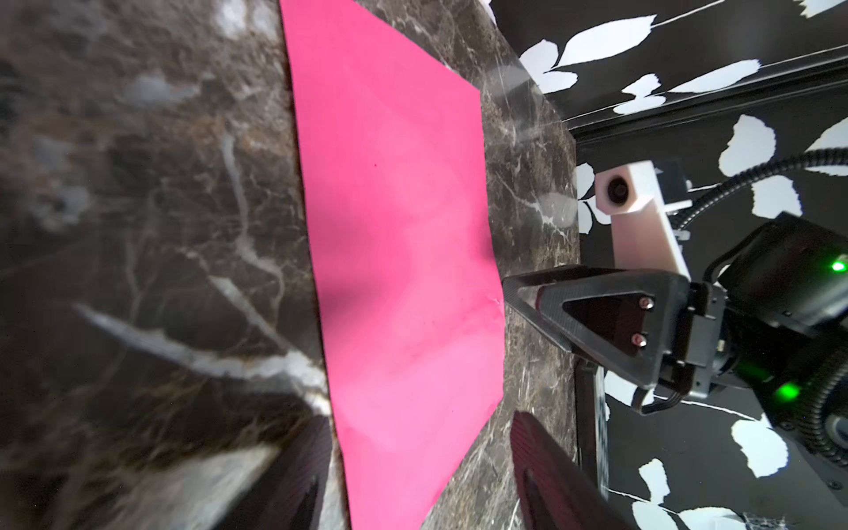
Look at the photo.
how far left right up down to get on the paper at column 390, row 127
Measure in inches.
0.5 to the left, 3.0 up
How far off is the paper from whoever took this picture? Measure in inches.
5.1
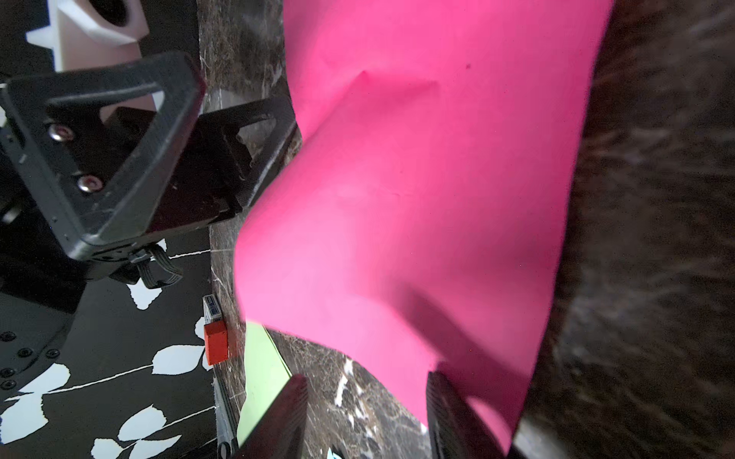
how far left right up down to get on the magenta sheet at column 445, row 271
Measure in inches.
1.0 to the right, 1.5 up
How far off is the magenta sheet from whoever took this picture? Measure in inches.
3.4
